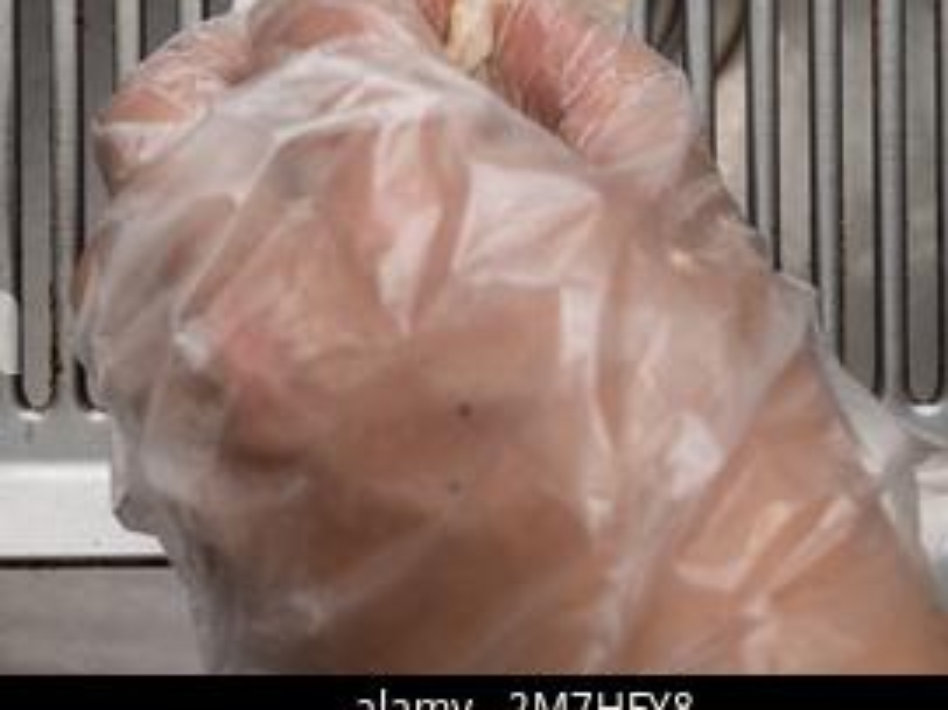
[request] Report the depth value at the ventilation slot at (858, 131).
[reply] about 22.8 inches
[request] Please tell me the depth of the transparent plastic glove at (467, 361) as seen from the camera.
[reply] about 17.9 inches
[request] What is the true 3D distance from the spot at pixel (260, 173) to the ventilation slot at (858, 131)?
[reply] about 6.0 inches
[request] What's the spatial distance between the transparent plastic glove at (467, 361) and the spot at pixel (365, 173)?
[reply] about 1.3 inches
